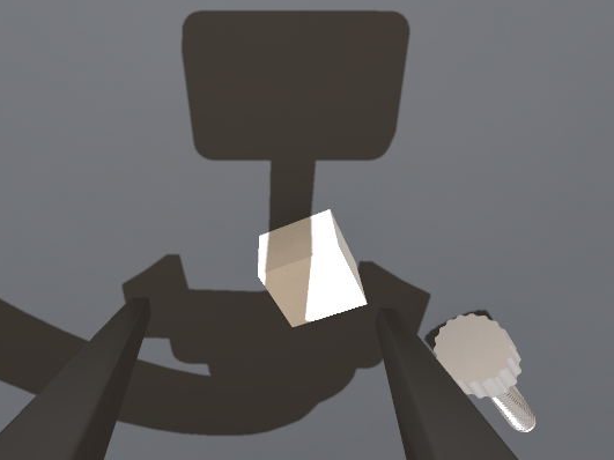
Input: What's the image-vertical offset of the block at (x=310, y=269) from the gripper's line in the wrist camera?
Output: Up 0.5 centimeters
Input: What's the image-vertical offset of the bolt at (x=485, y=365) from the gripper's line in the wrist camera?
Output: Down 4.1 centimeters
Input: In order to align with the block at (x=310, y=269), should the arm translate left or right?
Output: Right
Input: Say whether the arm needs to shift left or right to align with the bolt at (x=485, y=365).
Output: Right
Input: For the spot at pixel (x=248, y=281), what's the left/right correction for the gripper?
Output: Left 0.8 centimeters
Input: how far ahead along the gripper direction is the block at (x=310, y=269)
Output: 1.3 centimeters
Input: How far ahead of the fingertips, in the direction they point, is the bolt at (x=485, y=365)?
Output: 1.2 centimeters
